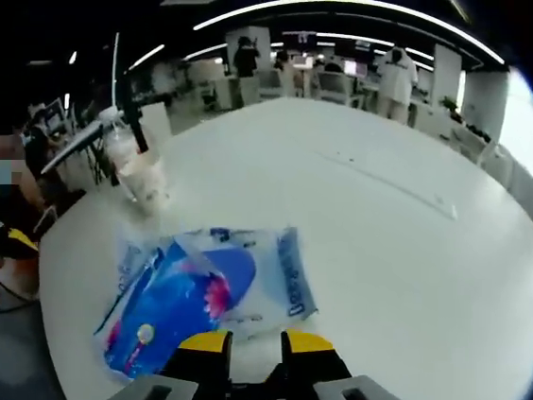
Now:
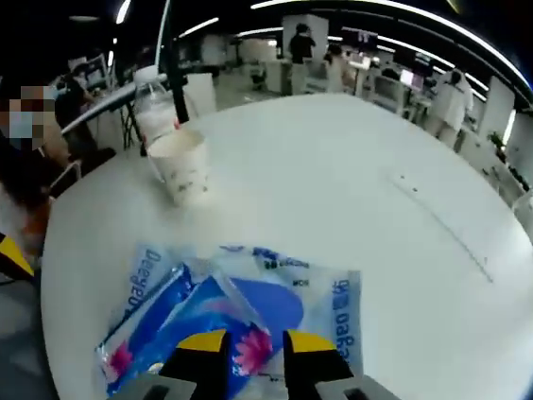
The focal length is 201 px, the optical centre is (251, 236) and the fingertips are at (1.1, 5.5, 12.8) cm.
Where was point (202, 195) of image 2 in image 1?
[166, 201]
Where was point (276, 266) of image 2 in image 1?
[228, 237]
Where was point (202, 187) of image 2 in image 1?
[165, 195]
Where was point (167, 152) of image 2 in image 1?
[134, 170]
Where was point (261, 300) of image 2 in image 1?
[220, 262]
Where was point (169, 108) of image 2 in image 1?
[131, 138]
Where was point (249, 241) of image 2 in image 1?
[207, 226]
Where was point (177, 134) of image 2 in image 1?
[140, 157]
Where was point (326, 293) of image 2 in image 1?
[271, 247]
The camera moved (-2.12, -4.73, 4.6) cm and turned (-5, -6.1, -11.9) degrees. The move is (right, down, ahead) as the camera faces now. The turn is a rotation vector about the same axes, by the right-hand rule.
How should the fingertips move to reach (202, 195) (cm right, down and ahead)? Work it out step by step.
Match in image 1: (166, 201)
Lens distortion: too large to triangulate
Depth by eye ≈ 23.8 cm
Right of the camera ≈ -6.0 cm
Down from the camera ≈ -5.0 cm
Offset = (right, down, depth) - fingertips = (-6.0, -5.0, 23.8) - (1.1, 5.5, 12.8) = (-7.1, -10.5, 11.0) cm
Between the fingers? no
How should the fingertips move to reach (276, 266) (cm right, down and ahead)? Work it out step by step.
Match in image 1: (228, 237)
Lens distortion: small
Corrected for the turn = (228, 237) rotated by (5, 6.1, 11.9) degrees = (251, 217)
Shift in y = 217 - 266 = -49 px
Pixels from centre = 217 - 236 = -19 px
Depth = (focal length × move down - pixels from centre × move ahead) / shift = (201 × (-4.73) - (-19) × 4.6) / (-49) = (-950.73 - (-87.4)) / (-49) = -863.33 / (-49) = 17.6 cm
Right of the camera = (x - centre x) × depth / focal length = (276 - 251) × 17.6 / 201 = 2.2 cm
Down from the camera = (y - centre y) × depth / focal length = (266 - 236) × 17.6 / 201 = 2.6 cm
Offset = (right, down, depth) - fingertips = (2.2, 2.6, 17.6) - (1.1, 5.5, 12.8) = (1.1, -2.9, 4.8) cm
Between the fingers? no
